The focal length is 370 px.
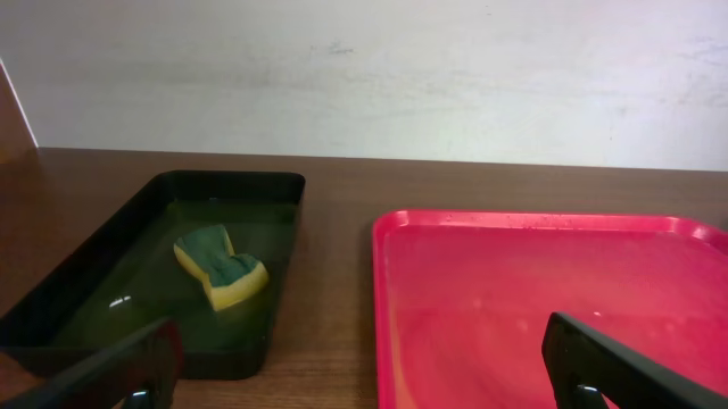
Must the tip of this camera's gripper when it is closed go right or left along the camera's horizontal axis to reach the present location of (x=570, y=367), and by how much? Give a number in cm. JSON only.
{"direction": "right", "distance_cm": 4.8}

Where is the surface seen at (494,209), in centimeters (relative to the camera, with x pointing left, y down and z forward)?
(-17.2, 0.5, 49.1)

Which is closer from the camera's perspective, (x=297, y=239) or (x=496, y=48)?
(x=297, y=239)

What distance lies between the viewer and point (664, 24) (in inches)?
20.60

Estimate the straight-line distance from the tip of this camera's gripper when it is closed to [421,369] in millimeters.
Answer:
208

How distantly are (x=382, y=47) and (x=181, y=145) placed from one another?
14.65 inches

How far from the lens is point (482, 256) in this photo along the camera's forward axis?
403mm

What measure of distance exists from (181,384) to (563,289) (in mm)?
344

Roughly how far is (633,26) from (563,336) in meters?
0.625

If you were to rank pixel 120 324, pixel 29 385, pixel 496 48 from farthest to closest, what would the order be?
pixel 496 48 > pixel 120 324 > pixel 29 385

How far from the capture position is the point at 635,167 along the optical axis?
63.4 cm

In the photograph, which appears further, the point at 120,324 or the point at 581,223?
the point at 581,223

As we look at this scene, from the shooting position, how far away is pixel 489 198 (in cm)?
52.0

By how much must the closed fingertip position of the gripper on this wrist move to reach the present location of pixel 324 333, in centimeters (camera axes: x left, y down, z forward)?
(3.2, 7.2, 20.9)

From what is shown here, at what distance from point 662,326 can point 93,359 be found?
1.349 ft

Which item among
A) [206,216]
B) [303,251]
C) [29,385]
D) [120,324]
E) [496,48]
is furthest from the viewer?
[496,48]

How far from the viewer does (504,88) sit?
57.0 cm

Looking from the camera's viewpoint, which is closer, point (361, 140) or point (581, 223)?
point (581, 223)

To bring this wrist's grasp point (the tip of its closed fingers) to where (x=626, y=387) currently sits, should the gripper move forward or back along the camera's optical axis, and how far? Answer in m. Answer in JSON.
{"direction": "back", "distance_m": 0.029}

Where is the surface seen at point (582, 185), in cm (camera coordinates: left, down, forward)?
(-33.7, -3.1, 56.7)

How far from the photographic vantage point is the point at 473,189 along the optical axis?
1.782 feet

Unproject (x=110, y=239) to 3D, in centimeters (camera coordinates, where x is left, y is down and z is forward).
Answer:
(25.3, 3.4, 36.4)

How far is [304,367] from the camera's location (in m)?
0.276

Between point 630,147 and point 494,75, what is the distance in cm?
27.6

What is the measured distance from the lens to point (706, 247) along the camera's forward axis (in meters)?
0.433

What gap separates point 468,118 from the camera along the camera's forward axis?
596 millimetres

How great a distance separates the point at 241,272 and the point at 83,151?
0.496 meters
